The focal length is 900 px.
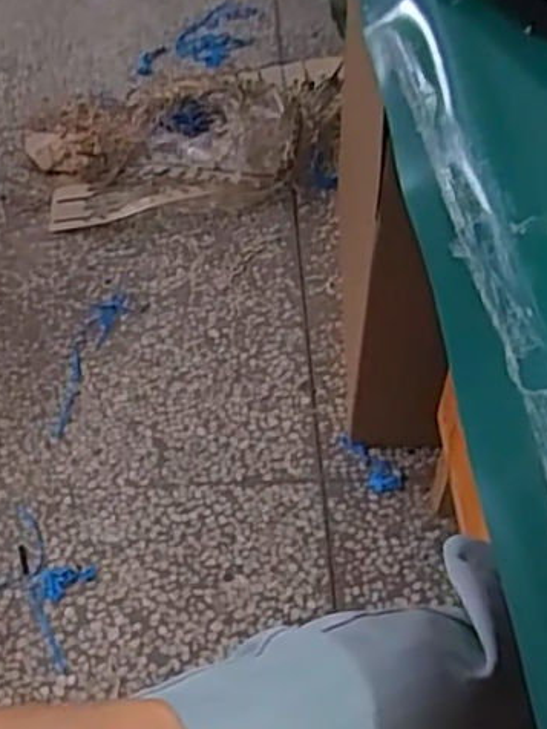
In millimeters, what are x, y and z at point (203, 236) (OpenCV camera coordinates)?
(-123, -221, 1562)

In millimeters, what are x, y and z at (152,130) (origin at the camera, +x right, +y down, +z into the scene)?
(-224, -430, 1667)

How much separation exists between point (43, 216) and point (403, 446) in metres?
0.78

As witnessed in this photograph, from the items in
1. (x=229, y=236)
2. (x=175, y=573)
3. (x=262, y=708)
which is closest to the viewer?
(x=262, y=708)

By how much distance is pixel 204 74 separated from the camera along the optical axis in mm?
1847

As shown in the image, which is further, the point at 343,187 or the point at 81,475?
the point at 343,187

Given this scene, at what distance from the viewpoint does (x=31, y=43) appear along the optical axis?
6.787 ft

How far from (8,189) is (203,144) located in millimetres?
369

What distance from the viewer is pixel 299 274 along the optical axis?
1517mm

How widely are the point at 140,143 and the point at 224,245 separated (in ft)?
0.94

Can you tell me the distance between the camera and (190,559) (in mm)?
1159

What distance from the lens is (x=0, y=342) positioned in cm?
140.8

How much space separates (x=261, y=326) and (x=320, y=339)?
97mm

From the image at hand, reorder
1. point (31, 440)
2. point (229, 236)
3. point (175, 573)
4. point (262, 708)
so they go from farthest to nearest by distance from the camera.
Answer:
point (229, 236)
point (31, 440)
point (175, 573)
point (262, 708)

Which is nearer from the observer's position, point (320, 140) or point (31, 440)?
point (31, 440)

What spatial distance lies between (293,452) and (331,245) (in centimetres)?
43.7

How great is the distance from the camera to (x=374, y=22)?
61.5 centimetres

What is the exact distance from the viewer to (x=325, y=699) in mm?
372

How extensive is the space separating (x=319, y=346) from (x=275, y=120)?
20.30 inches

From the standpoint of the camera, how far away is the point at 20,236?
5.156 feet

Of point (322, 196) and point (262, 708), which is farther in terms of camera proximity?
point (322, 196)

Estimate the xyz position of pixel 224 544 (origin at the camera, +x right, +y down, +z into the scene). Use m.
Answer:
(-0.065, 0.238, 1.174)

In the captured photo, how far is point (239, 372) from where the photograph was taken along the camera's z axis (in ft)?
4.47
